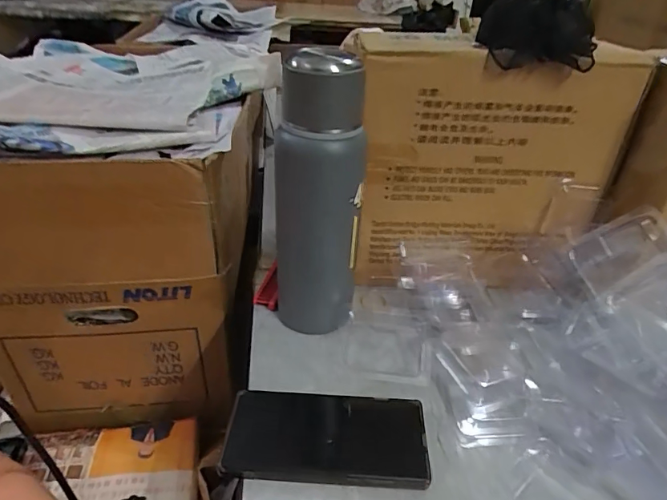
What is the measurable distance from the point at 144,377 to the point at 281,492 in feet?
1.309

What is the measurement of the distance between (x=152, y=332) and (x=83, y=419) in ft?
0.703

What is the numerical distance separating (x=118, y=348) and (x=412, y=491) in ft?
1.500

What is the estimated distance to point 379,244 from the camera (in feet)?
1.766

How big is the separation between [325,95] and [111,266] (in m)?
0.350

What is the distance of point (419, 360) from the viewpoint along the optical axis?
1.479ft

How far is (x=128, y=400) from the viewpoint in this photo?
694mm

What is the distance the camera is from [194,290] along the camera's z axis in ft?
1.936

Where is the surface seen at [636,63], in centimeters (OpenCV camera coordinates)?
(29.0, -17.9, 43.9)

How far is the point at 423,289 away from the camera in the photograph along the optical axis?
1.776 ft

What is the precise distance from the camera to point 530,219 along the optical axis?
1.701 ft

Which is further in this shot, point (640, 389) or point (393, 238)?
point (393, 238)

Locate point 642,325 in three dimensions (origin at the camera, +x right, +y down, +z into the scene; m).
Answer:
(0.306, 0.075, 0.454)

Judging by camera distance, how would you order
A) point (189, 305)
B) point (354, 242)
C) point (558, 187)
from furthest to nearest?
point (189, 305) → point (558, 187) → point (354, 242)

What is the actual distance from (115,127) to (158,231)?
137 millimetres

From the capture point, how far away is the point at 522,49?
0.415 m

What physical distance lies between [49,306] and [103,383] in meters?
0.152

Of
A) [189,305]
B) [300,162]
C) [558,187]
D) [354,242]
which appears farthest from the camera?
[189,305]

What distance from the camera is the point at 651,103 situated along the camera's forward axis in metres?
0.456

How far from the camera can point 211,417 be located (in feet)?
2.370

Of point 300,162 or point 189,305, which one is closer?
point 300,162

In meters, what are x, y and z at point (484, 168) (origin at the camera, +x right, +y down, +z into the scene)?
(0.161, -0.087, 0.487)

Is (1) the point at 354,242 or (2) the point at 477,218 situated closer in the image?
(1) the point at 354,242
